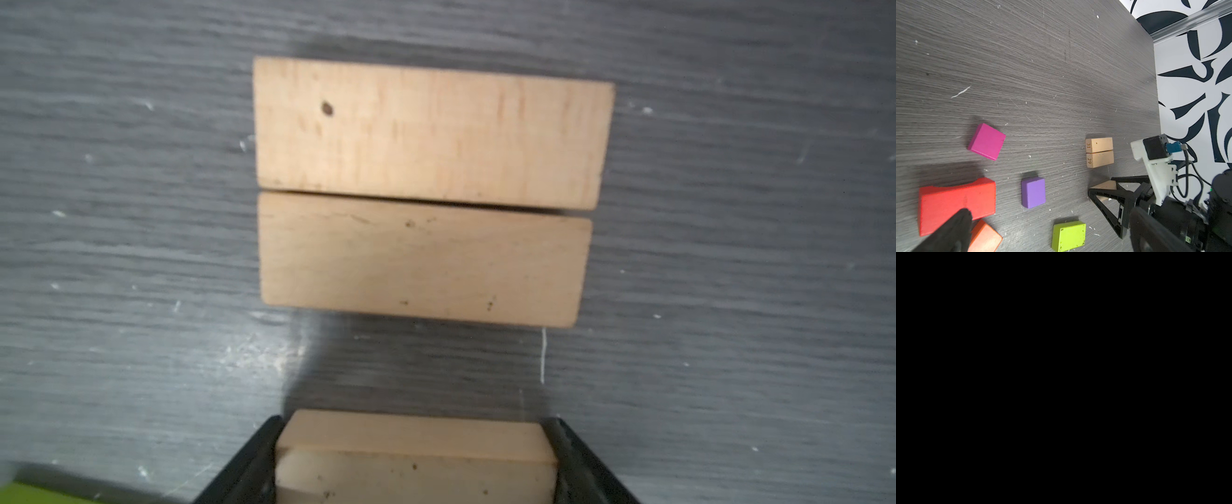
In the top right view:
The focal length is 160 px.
left or right from the gripper to the magenta cube near (987, 141) = Left.
the magenta cube near (987, 141) ahead of fingertips along the approach axis = 9 centimeters.
